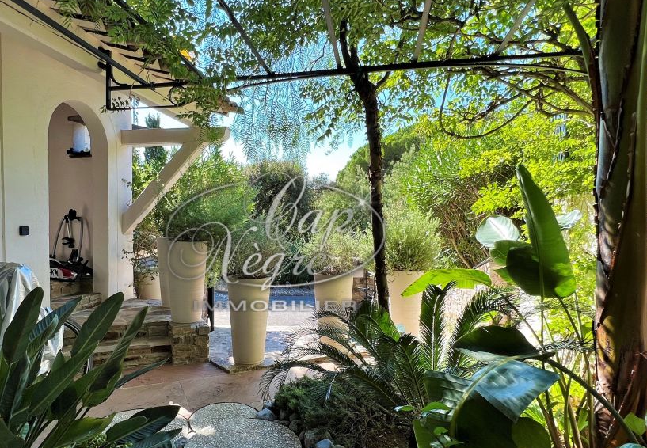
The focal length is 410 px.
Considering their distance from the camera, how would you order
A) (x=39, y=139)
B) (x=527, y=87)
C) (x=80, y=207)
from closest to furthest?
(x=527, y=87) < (x=39, y=139) < (x=80, y=207)

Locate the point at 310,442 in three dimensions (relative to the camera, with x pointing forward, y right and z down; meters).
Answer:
(2.41, -0.09, 1.29)

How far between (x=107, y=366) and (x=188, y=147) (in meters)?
3.56

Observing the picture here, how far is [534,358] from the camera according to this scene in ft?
3.83

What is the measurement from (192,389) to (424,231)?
3161 millimetres

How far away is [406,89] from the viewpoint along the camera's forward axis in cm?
315

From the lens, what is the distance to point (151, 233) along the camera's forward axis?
4.96 metres

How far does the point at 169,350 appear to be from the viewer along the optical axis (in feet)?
13.2

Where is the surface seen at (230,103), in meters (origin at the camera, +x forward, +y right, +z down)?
(3.51, -0.82, -1.03)

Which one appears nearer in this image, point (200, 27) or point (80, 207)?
point (200, 27)

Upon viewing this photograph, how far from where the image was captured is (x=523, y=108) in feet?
9.92

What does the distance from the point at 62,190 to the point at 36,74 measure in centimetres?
246

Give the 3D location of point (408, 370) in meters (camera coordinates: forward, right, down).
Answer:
(2.17, 0.42, 0.76)

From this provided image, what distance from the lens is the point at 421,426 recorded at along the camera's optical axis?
1.23 meters

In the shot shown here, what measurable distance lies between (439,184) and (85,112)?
16.5 feet

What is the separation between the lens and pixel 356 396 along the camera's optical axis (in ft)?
8.97

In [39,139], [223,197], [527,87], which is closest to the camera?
[527,87]

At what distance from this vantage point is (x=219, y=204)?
160 inches

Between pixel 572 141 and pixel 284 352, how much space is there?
228 centimetres

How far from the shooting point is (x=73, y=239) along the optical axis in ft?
17.2

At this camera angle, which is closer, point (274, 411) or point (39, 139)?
point (274, 411)

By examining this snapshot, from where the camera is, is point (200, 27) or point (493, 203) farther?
point (493, 203)

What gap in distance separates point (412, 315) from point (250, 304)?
6.09 ft
